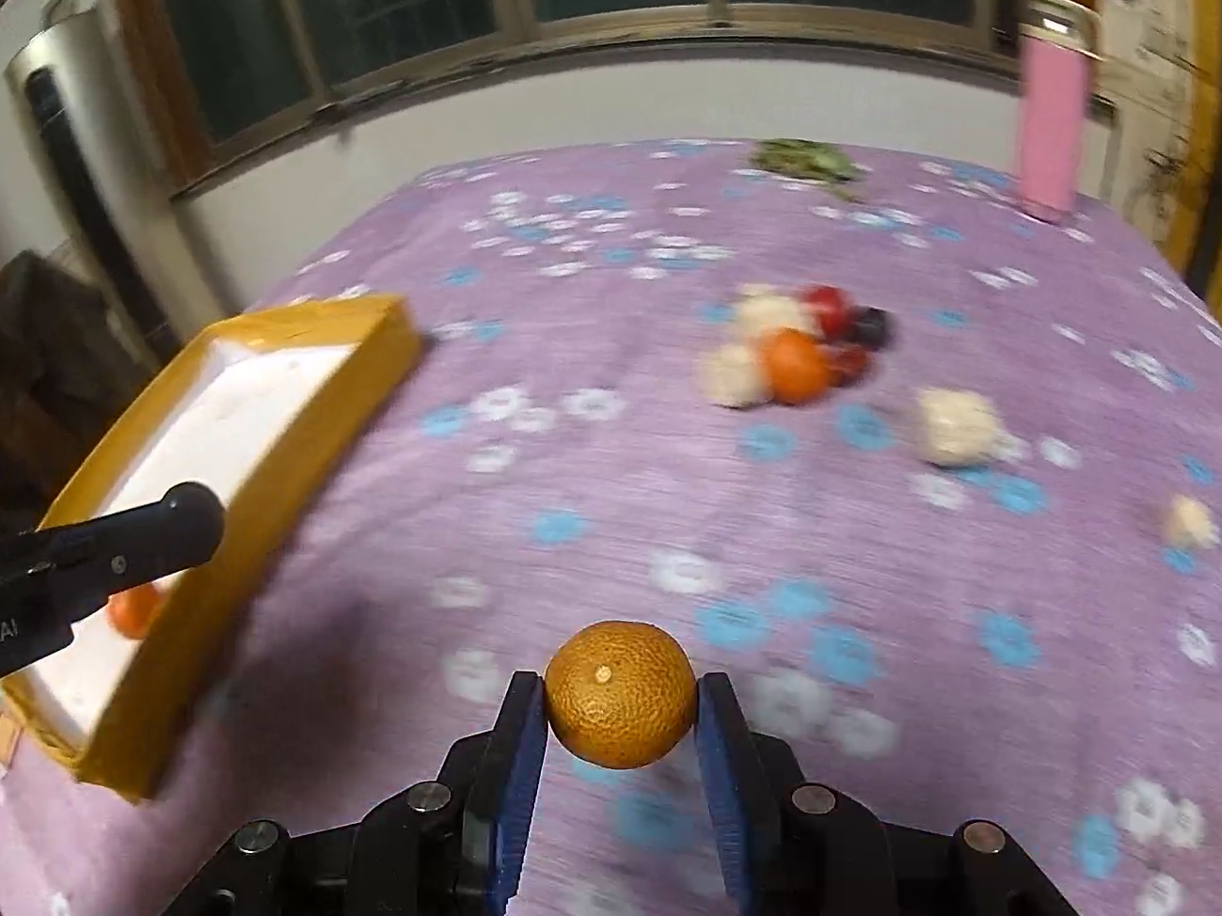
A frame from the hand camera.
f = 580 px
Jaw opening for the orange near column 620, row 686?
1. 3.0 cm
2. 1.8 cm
1
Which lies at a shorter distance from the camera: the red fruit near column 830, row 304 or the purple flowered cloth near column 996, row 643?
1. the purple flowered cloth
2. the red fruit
1
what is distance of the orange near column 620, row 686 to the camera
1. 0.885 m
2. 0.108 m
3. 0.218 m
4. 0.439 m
2
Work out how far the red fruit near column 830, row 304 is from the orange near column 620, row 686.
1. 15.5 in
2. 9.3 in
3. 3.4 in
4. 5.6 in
2
